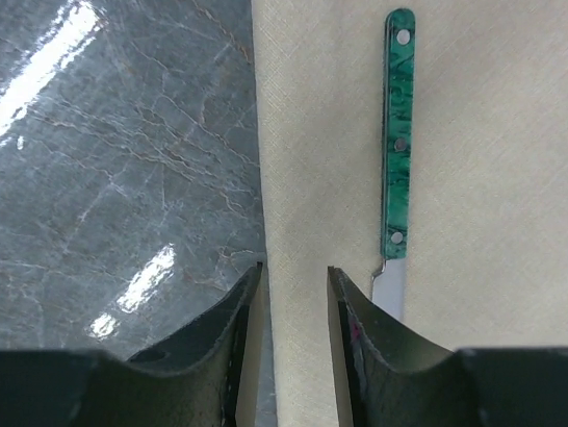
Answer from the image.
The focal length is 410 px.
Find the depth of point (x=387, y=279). 216 mm.
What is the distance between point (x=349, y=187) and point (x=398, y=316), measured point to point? 82 mm.
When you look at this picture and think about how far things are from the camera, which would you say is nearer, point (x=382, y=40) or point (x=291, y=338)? Point (x=382, y=40).
